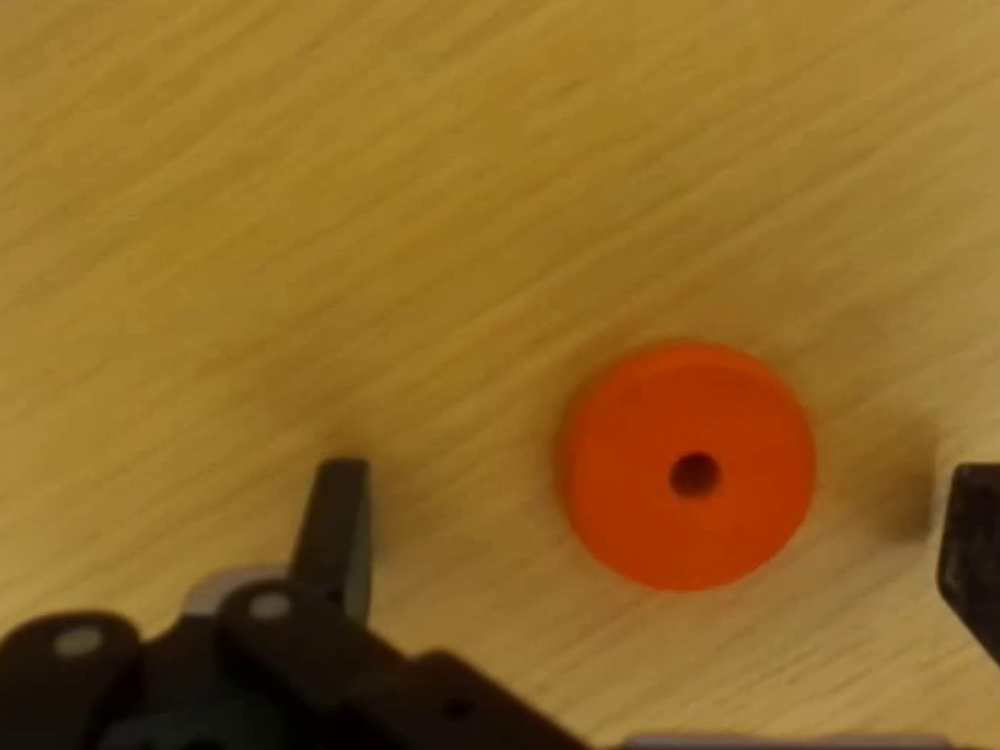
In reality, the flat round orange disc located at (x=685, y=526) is 3 cm wide.
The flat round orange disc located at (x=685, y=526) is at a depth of 15 cm.
